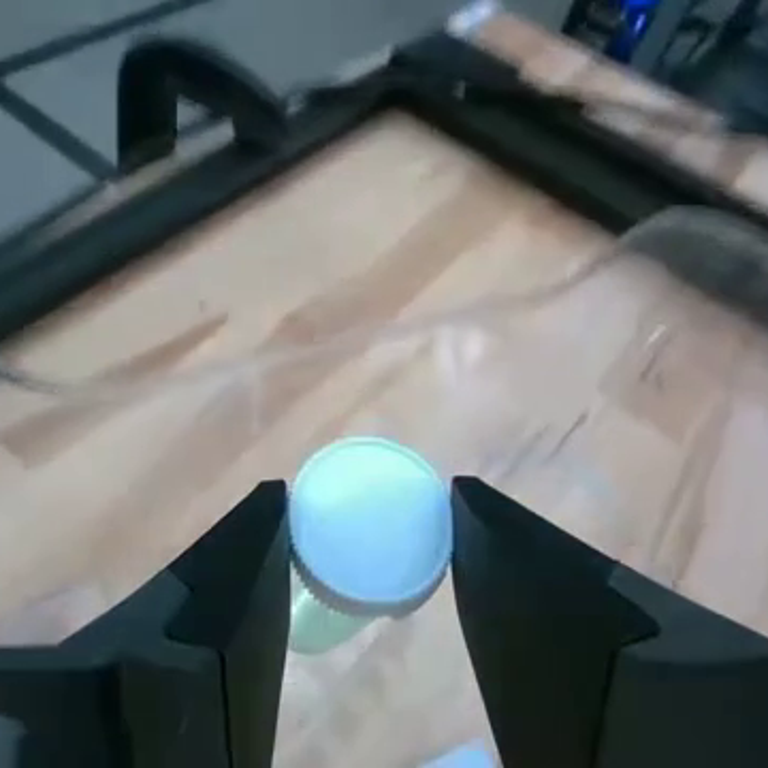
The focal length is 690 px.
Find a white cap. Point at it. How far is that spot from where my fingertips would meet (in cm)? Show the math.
Where the fingertips would meet: at (366, 512), depth ≈ 11.0 cm
White cap: at (365, 523), depth ≈ 10.5 cm
Forward = object depth − fingertip depth = 10.5 − 11.0 = -0.5 cm
Right of the fingertips ≈ -0.1 cm
Down from the fingertips ≈ 0.1 cm
Distance = √(forward² + right² + down²) = √((-0.5)² + (-0.1)² + 0.1²) = 0.5 cm
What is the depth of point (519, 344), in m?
0.312
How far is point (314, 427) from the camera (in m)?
0.266
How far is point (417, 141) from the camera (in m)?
0.398
